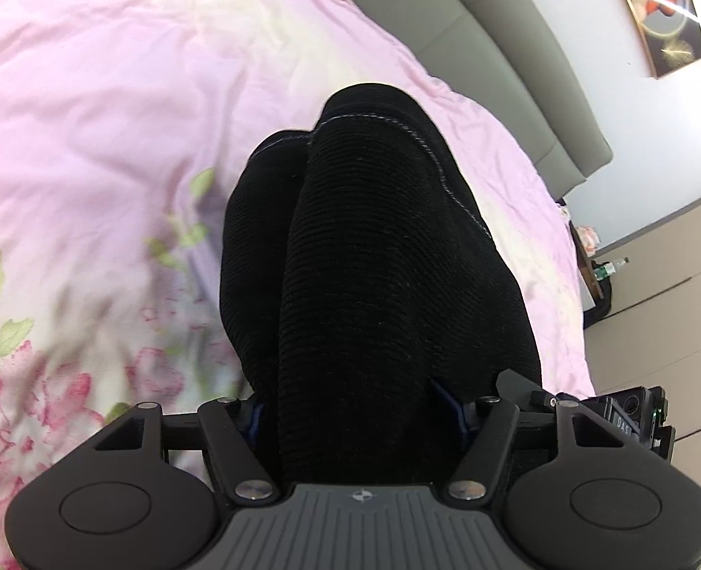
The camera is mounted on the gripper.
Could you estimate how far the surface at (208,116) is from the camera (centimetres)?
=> Around 23.9cm.
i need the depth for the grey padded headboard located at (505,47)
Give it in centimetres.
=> Around 92.3cm.
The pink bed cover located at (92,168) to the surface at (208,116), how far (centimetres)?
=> Around 10.8cm.
